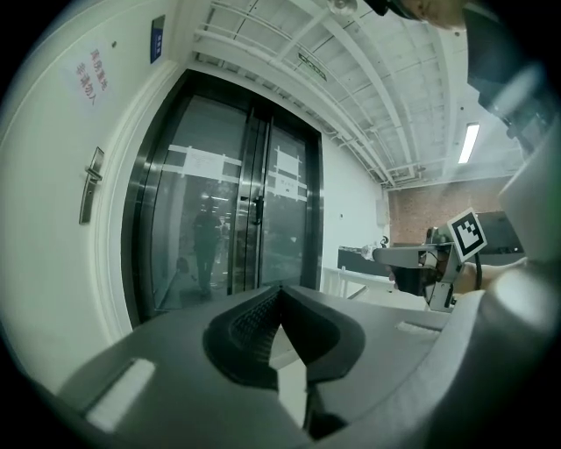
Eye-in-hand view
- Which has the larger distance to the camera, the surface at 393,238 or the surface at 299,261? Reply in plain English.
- The surface at 393,238 is more distant.
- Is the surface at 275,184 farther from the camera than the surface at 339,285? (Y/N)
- N.
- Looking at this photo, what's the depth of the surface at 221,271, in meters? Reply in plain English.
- The depth is 1.01 meters.
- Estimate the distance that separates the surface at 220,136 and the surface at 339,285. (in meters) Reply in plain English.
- Looks like 2.23 meters.
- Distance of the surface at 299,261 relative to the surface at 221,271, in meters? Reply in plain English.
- 0.86 meters or so.
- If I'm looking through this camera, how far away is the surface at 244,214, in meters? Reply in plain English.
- Looks like 1.12 meters.
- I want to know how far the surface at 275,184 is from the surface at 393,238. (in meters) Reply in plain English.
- It comes to 3.50 meters.
